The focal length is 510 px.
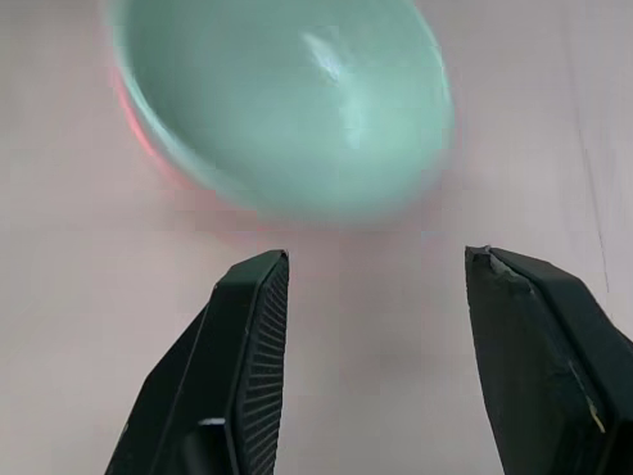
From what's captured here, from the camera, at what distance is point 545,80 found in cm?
33.3

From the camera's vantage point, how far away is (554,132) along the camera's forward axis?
1.075ft

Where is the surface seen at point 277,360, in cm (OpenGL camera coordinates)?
(-0.6, -2.0, -8.5)

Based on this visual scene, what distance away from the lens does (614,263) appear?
1.069ft

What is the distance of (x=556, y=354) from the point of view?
0.063 metres

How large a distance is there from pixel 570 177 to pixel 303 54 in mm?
200

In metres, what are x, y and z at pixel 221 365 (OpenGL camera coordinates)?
(-0.012, -0.016, -0.065)

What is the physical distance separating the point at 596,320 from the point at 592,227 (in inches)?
11.66

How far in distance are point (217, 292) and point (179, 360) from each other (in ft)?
0.040

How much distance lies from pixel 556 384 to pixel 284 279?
5.1cm

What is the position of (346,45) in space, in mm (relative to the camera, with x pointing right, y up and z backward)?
(14, 92, -239)

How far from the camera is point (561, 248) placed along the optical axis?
30.9cm

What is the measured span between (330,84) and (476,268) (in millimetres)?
171

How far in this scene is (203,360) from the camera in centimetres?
6.6

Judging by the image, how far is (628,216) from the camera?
1.127ft

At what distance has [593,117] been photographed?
0.348 metres

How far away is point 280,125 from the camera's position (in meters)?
0.236
